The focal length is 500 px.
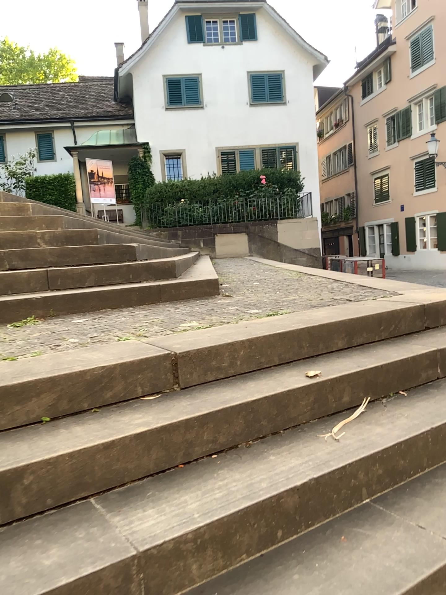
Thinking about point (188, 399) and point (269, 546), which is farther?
point (188, 399)

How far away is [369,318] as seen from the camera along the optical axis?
8.21 ft

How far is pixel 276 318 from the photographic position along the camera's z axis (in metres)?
2.38

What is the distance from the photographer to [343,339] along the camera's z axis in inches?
94.6

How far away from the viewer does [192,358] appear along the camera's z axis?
76.2 inches

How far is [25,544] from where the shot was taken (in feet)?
3.93

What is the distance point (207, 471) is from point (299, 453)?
1.02 feet

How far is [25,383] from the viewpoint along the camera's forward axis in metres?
1.59

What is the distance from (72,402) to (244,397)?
583mm

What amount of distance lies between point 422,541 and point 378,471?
29 cm

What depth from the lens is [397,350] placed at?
2.30 metres

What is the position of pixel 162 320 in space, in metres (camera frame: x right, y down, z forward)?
(-0.31, 0.15, 2.56)

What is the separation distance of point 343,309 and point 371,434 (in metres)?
0.95

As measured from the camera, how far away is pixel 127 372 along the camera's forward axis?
5.90ft

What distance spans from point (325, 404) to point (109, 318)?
1.33 m

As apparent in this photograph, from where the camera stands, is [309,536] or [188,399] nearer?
[309,536]

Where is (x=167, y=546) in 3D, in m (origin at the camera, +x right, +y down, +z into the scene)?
(-0.13, 0.61, 1.18)

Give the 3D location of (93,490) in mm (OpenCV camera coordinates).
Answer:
(-370, 571, 1420)

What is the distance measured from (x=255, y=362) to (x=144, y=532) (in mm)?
999

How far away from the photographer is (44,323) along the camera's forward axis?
105 inches

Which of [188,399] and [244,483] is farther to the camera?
[188,399]
